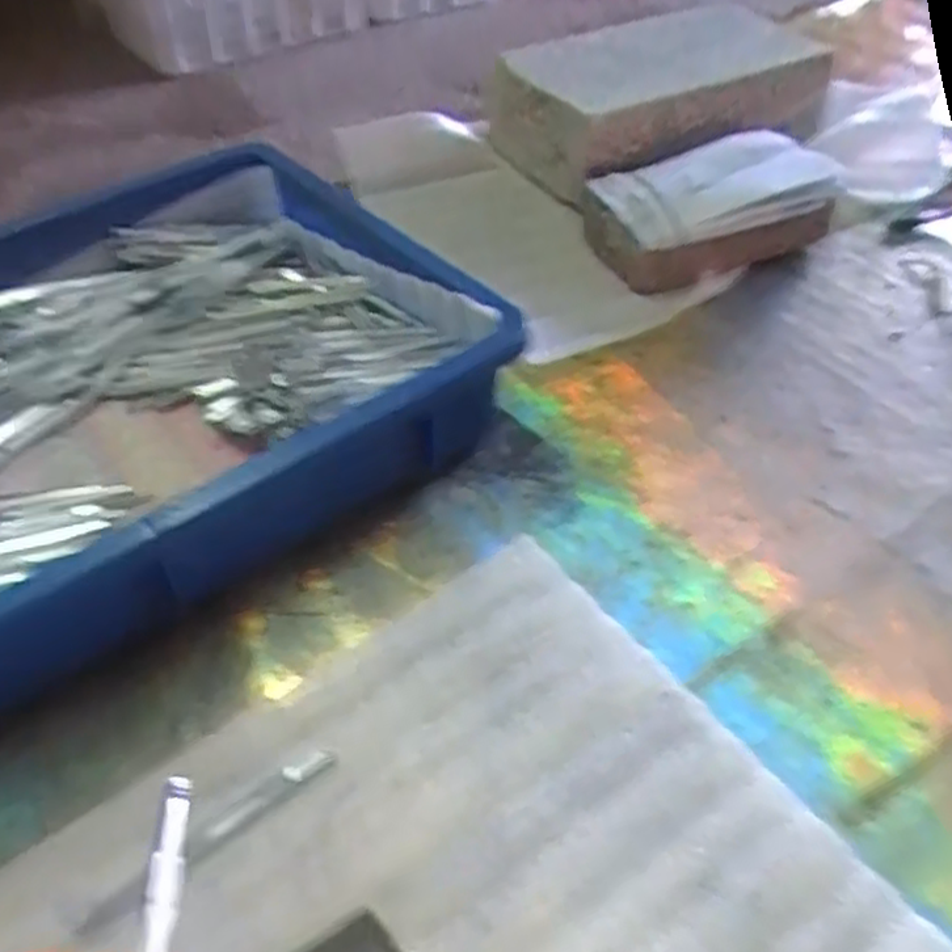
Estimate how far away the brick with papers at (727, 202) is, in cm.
62.6
